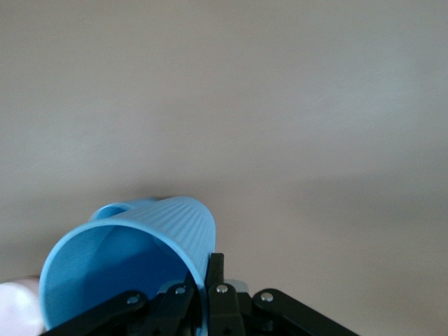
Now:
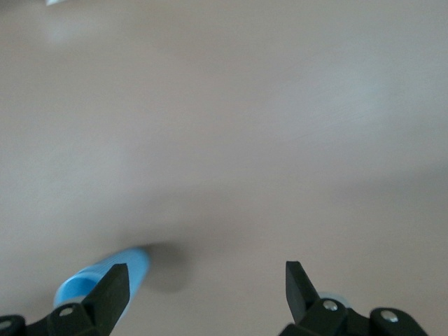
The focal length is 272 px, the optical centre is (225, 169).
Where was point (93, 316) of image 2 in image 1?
on the gripper
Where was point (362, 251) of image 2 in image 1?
[371, 222]
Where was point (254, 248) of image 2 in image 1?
[267, 208]
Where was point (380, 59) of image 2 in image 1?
[414, 36]
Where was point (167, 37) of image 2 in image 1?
out of view
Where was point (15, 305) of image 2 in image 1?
[28, 240]
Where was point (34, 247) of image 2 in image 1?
[52, 186]
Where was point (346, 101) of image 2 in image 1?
[374, 75]
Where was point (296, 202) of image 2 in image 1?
[313, 168]
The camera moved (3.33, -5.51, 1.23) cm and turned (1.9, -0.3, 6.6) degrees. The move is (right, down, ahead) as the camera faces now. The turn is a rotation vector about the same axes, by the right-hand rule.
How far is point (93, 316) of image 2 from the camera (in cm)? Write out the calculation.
Match in image 1: it moves with the camera, so can't triangulate
Estimated depth ≈ 11.3 cm
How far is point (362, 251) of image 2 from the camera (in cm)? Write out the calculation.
Match in image 1: (371, 222)
Lens distortion: small
Corrected for the turn = (371, 222) rotated by (-1.9, 0.3, -6.6) degrees = (379, 214)
Parallax in y = 214 - 251 = -37 px
Pixels from centre = 214 - 169 = 45 px
Depth = (focal length · move down - pixels from centre · move ahead) / parallax = (272 · (-5.51) - 45 · 1.23) / (-37) = (-1498.72 - 55.35) / (-37) = -1554.07 / (-37) = 42.0 cm
